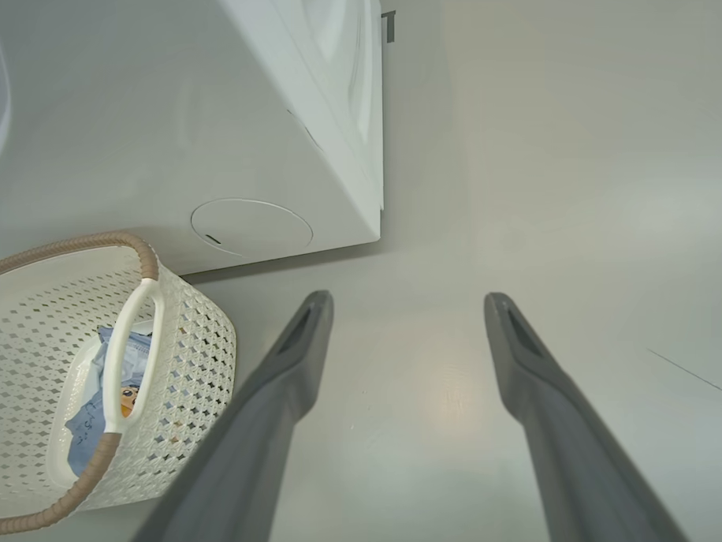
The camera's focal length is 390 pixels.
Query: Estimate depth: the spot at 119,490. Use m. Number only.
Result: 0.282
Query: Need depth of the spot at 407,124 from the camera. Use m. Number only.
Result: 0.487
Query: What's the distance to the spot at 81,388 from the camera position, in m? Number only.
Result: 0.469
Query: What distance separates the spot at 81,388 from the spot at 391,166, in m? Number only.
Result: 0.446
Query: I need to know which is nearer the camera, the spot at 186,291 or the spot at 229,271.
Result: spot at 186,291
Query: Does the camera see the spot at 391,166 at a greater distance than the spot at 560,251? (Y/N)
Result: Y
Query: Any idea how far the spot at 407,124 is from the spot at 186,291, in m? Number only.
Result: 0.324
